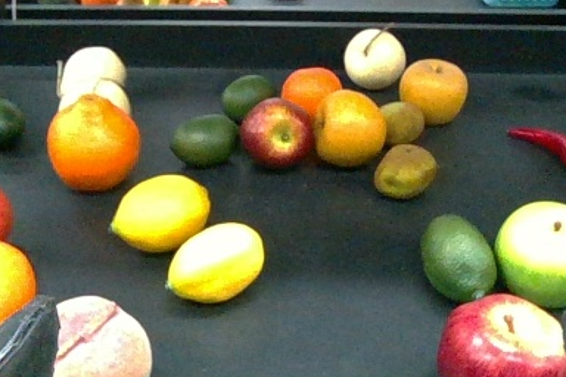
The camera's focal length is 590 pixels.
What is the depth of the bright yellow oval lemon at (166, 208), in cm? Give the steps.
Physical size ≈ 8.4 cm
Endpoints: (142, 251), (185, 176)
Apparent size = sqrt((185 - 142)^2 + (251 - 176)^2) = 86 px
Distance from the camera = focal length * physical size / apparent size = 590 * 8.4 / 86 = 57.6 cm
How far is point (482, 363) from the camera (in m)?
0.349
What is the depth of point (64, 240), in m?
0.558
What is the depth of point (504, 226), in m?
0.496
